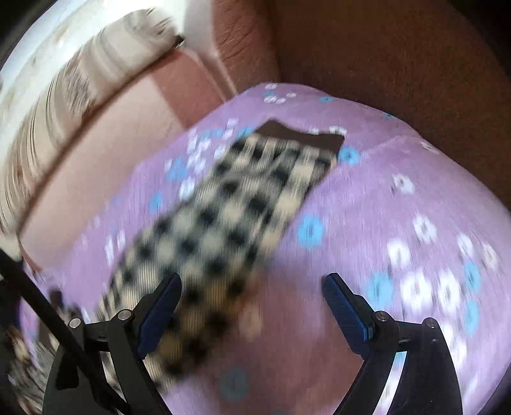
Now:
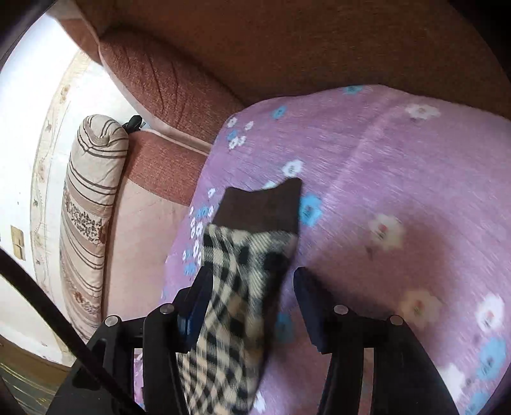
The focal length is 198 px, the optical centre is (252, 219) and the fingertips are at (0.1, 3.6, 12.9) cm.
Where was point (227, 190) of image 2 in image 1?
[270, 119]
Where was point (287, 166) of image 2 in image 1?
[333, 128]
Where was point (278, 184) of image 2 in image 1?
[324, 133]
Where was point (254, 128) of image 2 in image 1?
[296, 98]
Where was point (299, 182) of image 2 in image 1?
[343, 138]
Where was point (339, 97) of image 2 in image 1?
[378, 114]
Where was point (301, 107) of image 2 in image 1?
[348, 105]
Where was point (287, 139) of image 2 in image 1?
[332, 115]
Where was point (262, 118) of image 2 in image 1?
[306, 96]
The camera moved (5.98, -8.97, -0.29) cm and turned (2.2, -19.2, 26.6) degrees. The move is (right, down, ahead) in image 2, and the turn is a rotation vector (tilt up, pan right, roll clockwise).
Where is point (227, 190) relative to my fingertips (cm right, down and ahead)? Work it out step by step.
Same point in image 1: (270, 119)
Lens distortion: too large to triangulate
Depth by eye: about 22.5 cm
Right of the camera = (x - centre x) * depth / focal length = (227 - 252) * 22.5 / 198 = -2.8 cm
Down from the camera = (y - centre y) * depth / focal length = (190 - 219) * 22.5 / 198 = -3.3 cm
From the fingertips = (right, down, depth) - fingertips = (-2.8, -3.3, 22.5) - (0.1, 3.6, 12.9) = (-2.9, -6.9, 9.6) cm
Between the fingers? no
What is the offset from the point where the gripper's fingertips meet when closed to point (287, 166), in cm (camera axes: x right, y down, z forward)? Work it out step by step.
Same point in image 1: (333, 128)
Lens distortion: too large to triangulate
Depth by eye: about 16.4 cm
Right of the camera: about 3.0 cm
Down from the camera: about -4.6 cm
From the fingertips = (right, down, depth) - fingertips = (3.0, -4.6, 16.4) - (0.1, 3.6, 12.9) = (2.9, -8.2, 3.5) cm
Between the fingers? no
